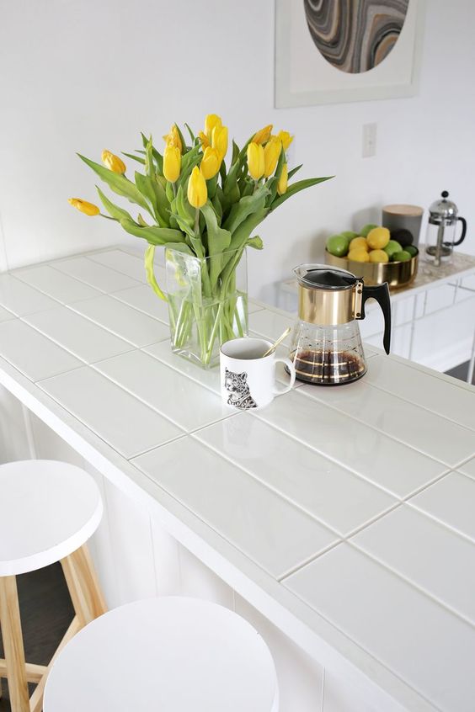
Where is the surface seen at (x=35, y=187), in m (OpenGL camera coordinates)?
(-0.55, 0.46, -1.80)

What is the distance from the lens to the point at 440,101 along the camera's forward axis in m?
2.70

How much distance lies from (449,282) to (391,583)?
1977 mm

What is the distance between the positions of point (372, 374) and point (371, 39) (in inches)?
65.5

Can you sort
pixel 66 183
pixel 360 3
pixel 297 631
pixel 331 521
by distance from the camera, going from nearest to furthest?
pixel 297 631 < pixel 331 521 < pixel 66 183 < pixel 360 3

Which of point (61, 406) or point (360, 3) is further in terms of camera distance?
point (360, 3)

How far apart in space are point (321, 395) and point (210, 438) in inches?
8.8

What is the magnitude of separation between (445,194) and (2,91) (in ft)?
5.37

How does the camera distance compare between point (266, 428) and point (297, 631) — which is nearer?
point (297, 631)

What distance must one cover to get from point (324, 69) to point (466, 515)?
6.09ft

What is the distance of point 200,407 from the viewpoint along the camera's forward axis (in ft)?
3.55

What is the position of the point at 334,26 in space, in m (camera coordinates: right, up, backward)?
(0.33, 1.11, -2.23)

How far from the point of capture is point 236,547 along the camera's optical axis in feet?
2.54

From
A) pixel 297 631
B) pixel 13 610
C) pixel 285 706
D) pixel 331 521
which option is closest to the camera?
pixel 297 631

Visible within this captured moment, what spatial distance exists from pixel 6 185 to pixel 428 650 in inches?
61.0

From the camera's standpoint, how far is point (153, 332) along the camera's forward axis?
4.52 ft

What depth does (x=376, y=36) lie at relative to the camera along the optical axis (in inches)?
93.0

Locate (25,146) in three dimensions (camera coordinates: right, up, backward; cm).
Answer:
(-56, 55, -175)

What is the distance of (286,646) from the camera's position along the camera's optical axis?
37.5 inches

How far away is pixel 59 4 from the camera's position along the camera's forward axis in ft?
5.48

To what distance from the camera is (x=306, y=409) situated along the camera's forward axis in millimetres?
1069

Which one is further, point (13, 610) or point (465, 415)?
point (13, 610)

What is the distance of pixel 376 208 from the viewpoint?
2.68 metres
